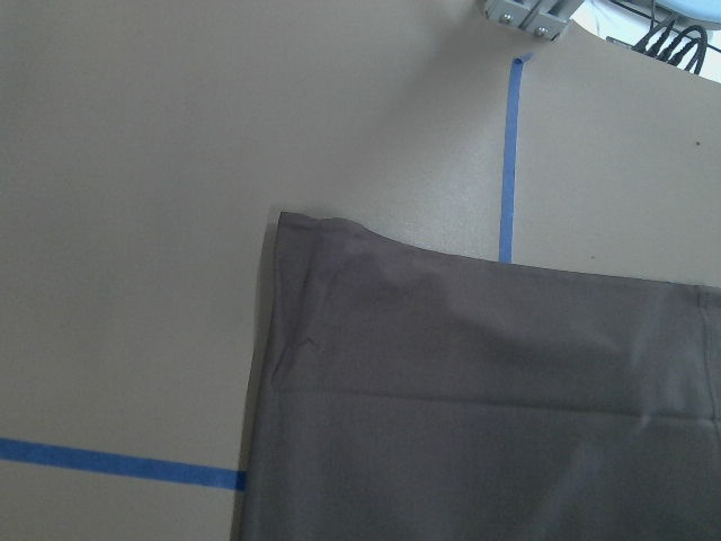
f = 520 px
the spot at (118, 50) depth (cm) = 33.8
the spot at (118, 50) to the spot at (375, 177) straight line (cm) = 18.6
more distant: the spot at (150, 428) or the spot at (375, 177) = spot at (375, 177)
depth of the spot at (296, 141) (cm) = 35.4
